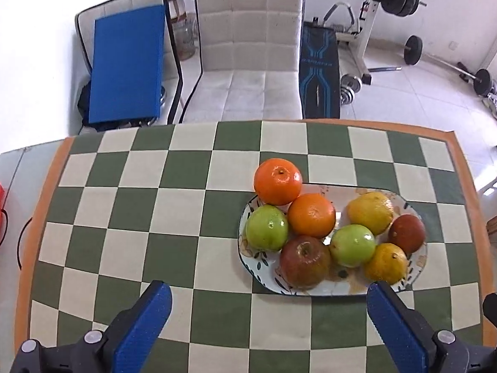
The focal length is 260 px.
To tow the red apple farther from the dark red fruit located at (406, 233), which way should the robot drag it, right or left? left
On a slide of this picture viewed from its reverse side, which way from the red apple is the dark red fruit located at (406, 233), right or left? left
